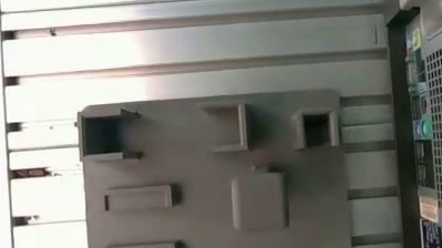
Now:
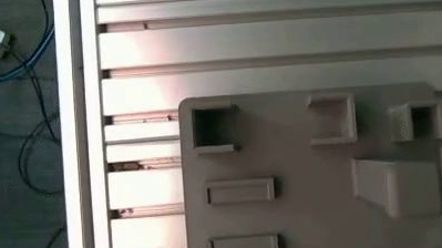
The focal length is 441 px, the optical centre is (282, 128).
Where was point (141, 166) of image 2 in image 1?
[47, 173]
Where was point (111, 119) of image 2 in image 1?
[16, 125]
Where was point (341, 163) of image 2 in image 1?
[242, 170]
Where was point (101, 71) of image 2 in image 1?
[5, 78]
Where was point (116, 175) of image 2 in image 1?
[20, 182]
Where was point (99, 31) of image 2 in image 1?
[3, 38]
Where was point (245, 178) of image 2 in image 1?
[145, 185]
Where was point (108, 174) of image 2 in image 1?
[11, 181]
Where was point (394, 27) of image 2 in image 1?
[300, 33]
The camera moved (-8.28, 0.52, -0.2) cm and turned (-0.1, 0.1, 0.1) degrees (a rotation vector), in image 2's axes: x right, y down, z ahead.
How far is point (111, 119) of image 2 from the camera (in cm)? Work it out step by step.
Same point in image 1: (16, 125)
Lens distortion: small
Corrected for the turn = (16, 125) rotated by (0.1, -0.1, -0.1) degrees = (15, 125)
Parallax in x = 15 − 111 = -96 px
Pixels from centre = 15 − 282 = -267 px
Depth = (focal length × move right − pixels from centre × move ahead) ÷ parallax = (441 × (-8.28) − (-267) × (-0.2)) ÷ (-96) = (-3651.48 − 53.4) ÷ (-96) = -3704.88 ÷ (-96) = 38.6 cm
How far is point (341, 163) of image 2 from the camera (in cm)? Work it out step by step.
Same point in image 1: (242, 170)
Lens distortion: small
Corrected for the turn = (242, 170) rotated by (0.1, -0.1, -0.1) degrees = (241, 169)
Parallax in x = 241 − 341 = -100 px
Pixels from centre = 241 − 282 = -41 px
Depth = (focal length × move right − pixels from centre × move ahead) ÷ parallax = (441 × (-8.28) − (-41) × (-0.2)) ÷ (-100) = (-3651.48 − 8.2) ÷ (-100) = -3659.68 ÷ (-100) = 36.6 cm
